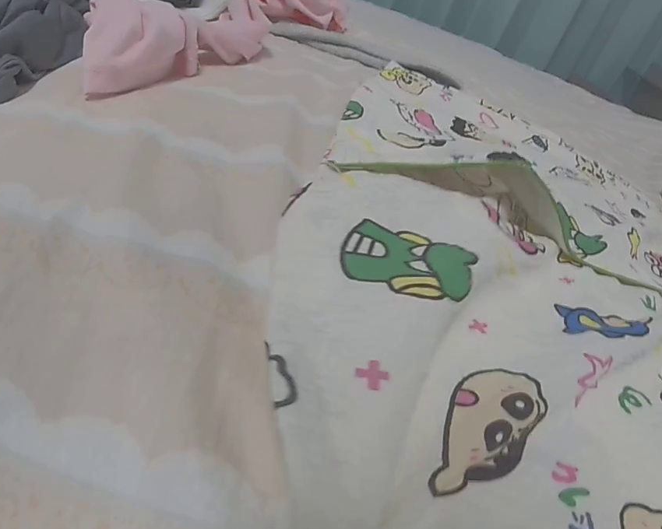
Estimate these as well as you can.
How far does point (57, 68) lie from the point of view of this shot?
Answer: 243 mm
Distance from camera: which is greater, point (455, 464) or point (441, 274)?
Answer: Point (441, 274)
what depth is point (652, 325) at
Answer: 181 mm
